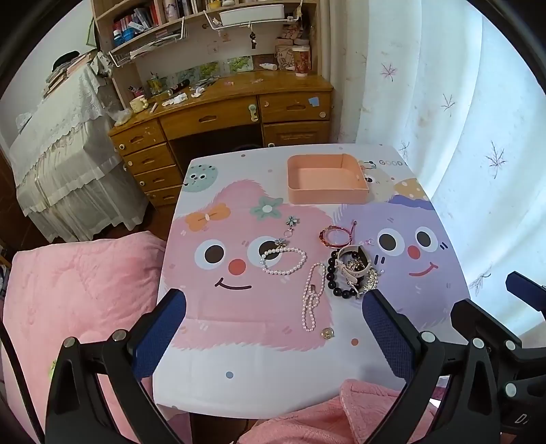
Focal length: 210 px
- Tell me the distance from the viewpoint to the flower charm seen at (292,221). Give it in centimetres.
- 43.9 centimetres
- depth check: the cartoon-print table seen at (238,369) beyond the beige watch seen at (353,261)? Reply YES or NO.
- NO
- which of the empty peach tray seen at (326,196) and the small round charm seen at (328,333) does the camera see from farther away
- The empty peach tray
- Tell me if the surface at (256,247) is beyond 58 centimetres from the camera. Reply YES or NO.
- NO
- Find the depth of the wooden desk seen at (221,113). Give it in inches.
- 33.1 inches
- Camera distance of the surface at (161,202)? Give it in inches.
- 50.6 inches
